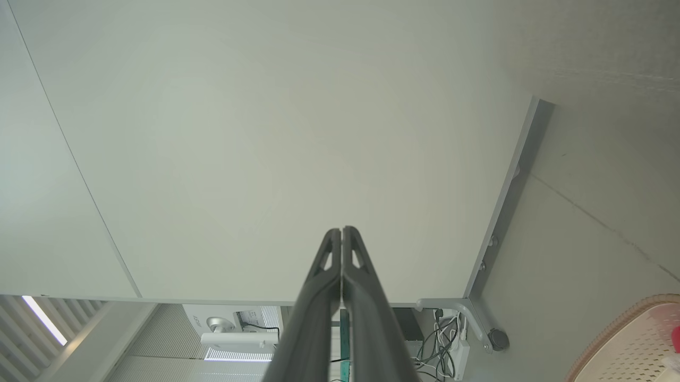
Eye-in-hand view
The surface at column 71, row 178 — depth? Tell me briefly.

Looks like 67.8 cm.

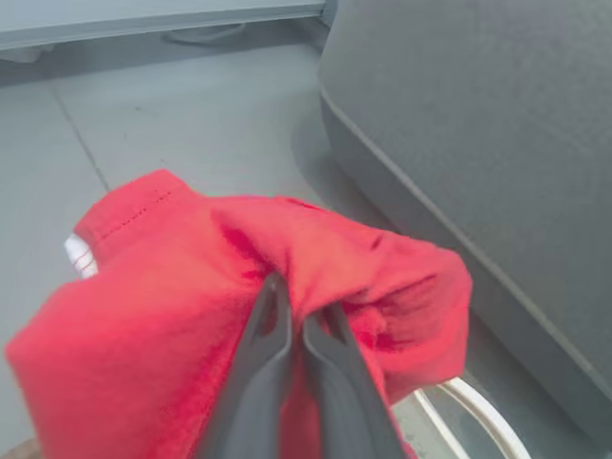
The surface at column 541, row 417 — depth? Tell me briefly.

Looks like 41.6 cm.

